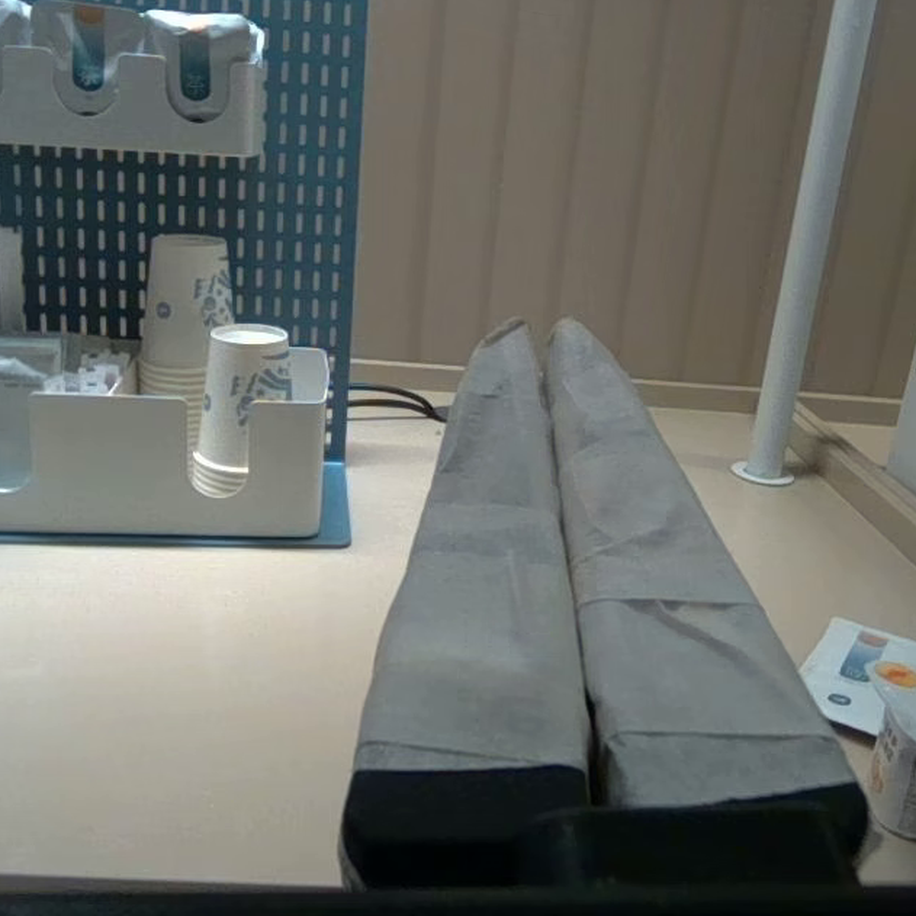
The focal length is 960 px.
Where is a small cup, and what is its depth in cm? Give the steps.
Position in the image: (189, 260)
Edges: (187, 234), (187, 370)
Apparent size = 370 − 234 = 136 px
True size ≈ 9.5 cm
Depth = focal length × true size ÷ apparent size = 960 × 9.5 ÷ 136 = 67.1 cm
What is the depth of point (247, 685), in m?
0.504
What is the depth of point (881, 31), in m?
0.956
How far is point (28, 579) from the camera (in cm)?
58.5
